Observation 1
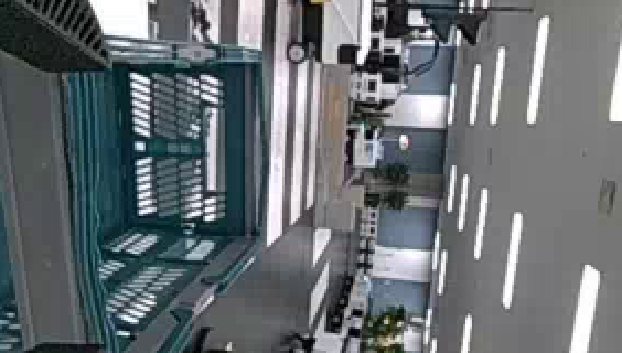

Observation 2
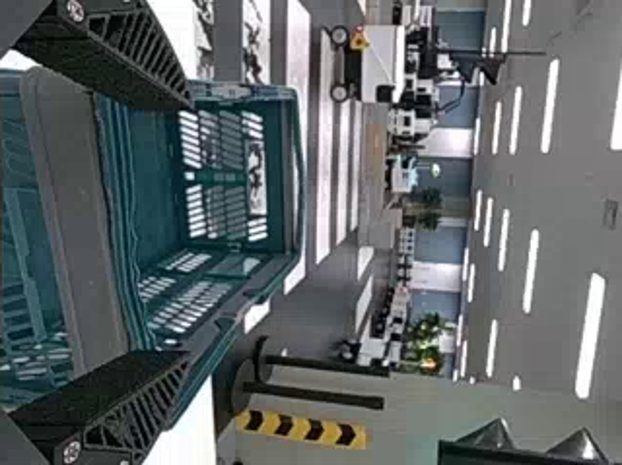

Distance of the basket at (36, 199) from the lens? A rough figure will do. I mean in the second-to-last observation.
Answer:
0.2 metres
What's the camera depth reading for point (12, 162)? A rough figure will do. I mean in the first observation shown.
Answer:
0.2 metres
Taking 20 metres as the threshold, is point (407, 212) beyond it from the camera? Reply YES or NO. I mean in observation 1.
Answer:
NO
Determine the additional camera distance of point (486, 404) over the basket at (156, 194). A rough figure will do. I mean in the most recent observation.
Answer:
2.2 metres
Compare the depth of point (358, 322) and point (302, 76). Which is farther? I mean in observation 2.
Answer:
point (358, 322)
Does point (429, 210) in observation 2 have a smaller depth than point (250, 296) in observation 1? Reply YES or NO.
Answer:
NO
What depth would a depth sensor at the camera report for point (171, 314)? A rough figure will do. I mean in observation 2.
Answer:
0.4 metres
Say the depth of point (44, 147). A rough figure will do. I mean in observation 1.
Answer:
0.2 metres
